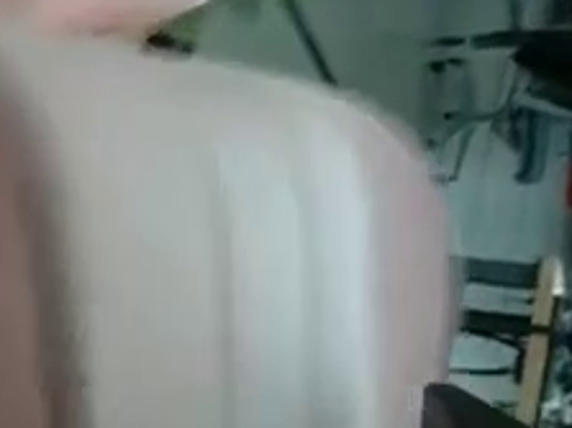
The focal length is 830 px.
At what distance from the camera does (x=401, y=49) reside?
369.2 centimetres

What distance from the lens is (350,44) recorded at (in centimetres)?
312.9

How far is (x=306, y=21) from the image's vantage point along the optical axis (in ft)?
9.098

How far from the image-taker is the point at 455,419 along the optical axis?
9.3cm

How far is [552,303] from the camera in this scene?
7.600 feet

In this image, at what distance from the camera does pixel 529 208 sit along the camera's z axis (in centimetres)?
433.6

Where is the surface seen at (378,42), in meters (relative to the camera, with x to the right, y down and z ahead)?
(0.357, -0.681, 3.419)

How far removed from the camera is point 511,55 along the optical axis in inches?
160.55

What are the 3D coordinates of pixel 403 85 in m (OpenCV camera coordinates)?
(0.509, -0.561, 3.780)

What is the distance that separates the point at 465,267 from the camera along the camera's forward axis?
8.652 ft

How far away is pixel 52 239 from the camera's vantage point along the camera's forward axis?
68mm

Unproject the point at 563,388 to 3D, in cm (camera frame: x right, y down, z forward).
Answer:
(80.3, 51.4, 246.4)
